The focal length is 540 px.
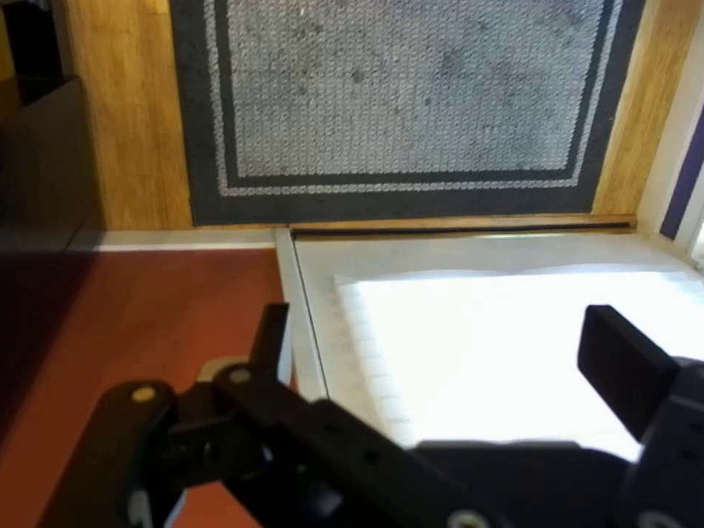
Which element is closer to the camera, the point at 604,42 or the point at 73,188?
the point at 73,188

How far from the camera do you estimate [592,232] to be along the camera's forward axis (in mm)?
1681

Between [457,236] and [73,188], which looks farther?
[457,236]

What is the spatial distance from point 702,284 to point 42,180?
1561mm

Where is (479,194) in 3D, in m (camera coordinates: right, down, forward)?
(0.363, -0.199, 1.555)

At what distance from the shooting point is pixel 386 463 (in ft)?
0.275

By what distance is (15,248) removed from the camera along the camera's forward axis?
0.819 metres

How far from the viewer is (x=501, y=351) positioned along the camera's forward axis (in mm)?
1096

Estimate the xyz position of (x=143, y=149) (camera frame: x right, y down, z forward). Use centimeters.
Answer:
(-51.1, -27.9, 130.3)

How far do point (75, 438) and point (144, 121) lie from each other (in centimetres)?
77.3

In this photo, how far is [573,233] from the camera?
1.655m

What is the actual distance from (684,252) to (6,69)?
70.04 inches

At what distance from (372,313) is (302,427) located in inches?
42.66

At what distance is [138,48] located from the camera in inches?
47.06

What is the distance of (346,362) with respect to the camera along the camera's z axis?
1.016 m

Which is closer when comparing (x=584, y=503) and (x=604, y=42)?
(x=584, y=503)

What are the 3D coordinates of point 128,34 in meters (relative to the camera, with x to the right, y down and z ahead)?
(-0.494, -0.509, 1.178)

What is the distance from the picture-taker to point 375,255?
4.650 ft

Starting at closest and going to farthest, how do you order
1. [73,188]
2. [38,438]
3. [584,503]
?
[584,503], [38,438], [73,188]

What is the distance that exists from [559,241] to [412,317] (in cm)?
65.9

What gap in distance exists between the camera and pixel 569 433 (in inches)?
35.81

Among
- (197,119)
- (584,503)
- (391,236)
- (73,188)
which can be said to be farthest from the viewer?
(391,236)

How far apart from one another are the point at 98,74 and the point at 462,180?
0.960m
